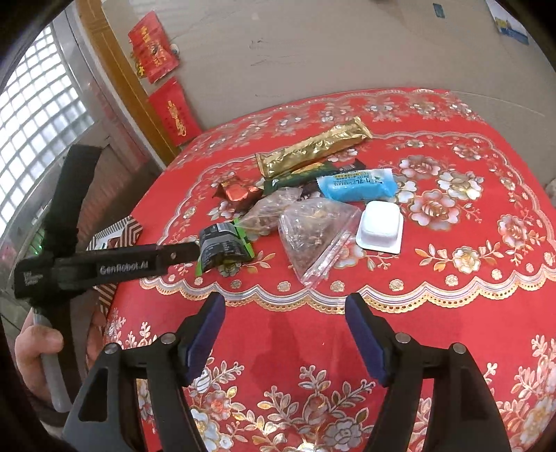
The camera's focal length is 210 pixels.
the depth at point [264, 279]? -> 0.200 meters.
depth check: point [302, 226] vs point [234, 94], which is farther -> Point [234, 94].
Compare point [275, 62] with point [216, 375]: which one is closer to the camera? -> Point [216, 375].
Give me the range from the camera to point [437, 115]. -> 0.283 meters.
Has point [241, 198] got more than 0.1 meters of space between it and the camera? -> Yes.
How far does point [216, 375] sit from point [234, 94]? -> 0.718 meters.
